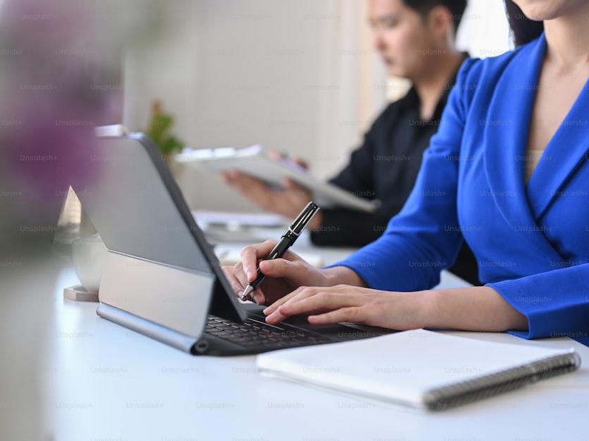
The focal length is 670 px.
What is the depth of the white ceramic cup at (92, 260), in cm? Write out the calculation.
Edges: (97, 234), (86, 290)
Physical size ≈ 8.1 cm
Apparent size = sqrt((97 - 86)^2 + (290 - 234)^2) = 57 px
Depth = focal length * physical size / apparent size = 670 * 8.1 / 57 = 95.2 cm
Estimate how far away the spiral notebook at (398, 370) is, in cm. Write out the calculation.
Edges: (256, 360), (580, 364)
Physical size ≈ 29.6 cm
Apparent size = sqrt((580 - 256)^2 + (364 - 360)^2) = 324 px
Depth = focal length * physical size / apparent size = 670 * 29.6 / 324 = 61.2 cm
